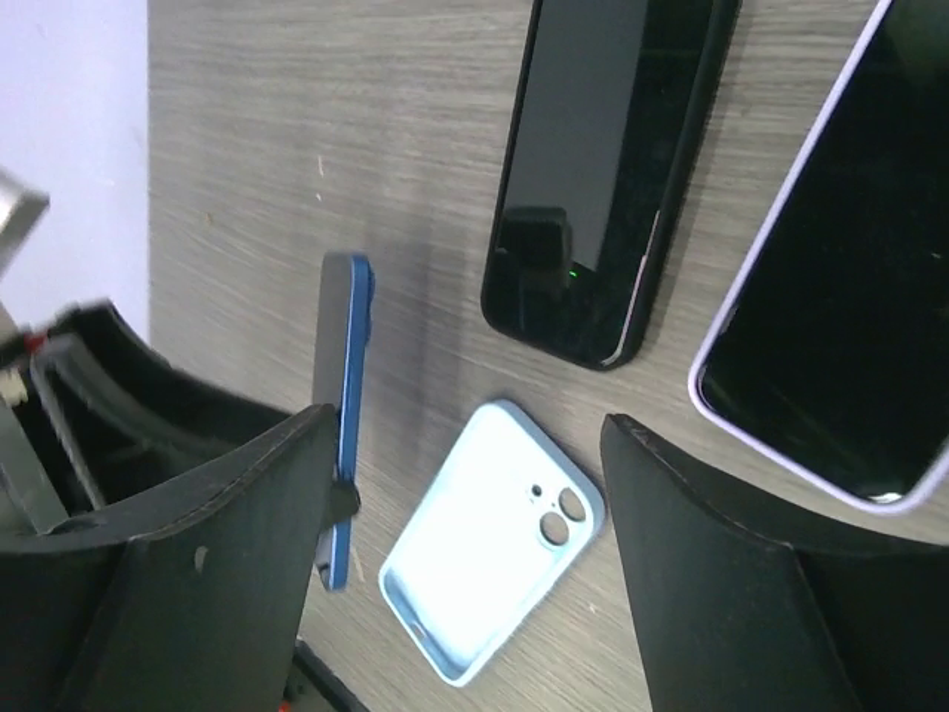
Question: Would a 5 centimeters slot accommodate the light blue phone case near 469,567 widthwise? (yes/no)
Answer: No

Question: Calculate the distance from the light blue phone case near 469,567 to the black phone near 620,73. Measure in cm. Use a full sentence.
Answer: The Euclidean distance from the light blue phone case near 469,567 to the black phone near 620,73 measures 23.7 centimeters.

Question: Tell me the distance from the viewpoint to the light blue phone case near 469,567. Measure in cm. Use a full sentence.
Answer: Along the camera's viewing axis, the light blue phone case near 469,567 is 30.1 centimeters out.

